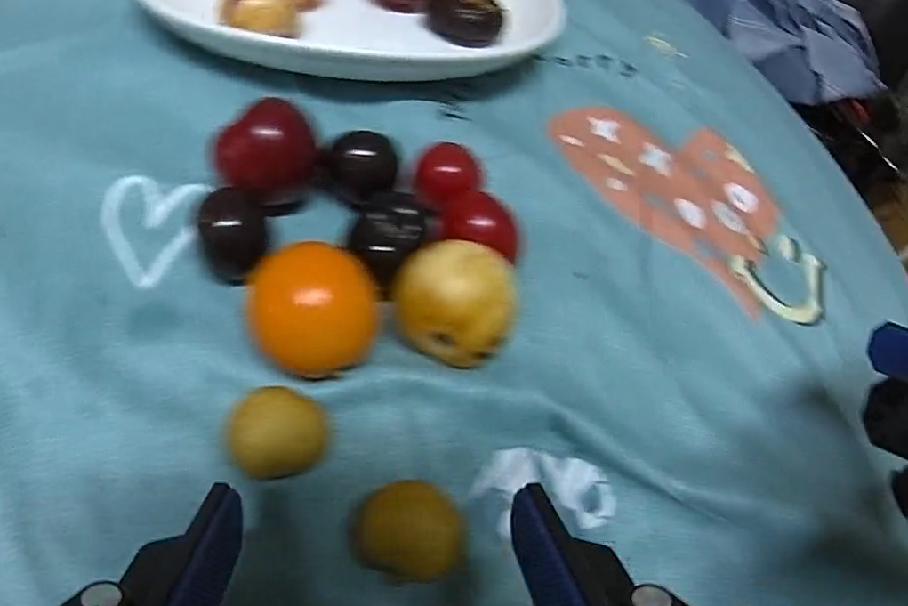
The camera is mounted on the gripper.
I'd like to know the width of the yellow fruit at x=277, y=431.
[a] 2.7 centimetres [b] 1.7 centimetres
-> [a]
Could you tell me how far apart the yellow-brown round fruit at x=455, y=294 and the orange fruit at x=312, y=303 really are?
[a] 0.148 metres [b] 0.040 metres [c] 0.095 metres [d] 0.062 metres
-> [b]
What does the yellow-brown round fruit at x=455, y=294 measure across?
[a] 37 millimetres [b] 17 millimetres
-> [a]
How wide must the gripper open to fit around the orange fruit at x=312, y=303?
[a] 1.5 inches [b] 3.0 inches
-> [a]
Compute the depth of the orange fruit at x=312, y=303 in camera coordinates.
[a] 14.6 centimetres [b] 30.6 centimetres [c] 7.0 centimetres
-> [a]
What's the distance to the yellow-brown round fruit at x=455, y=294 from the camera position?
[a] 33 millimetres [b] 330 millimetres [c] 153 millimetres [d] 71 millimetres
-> [c]
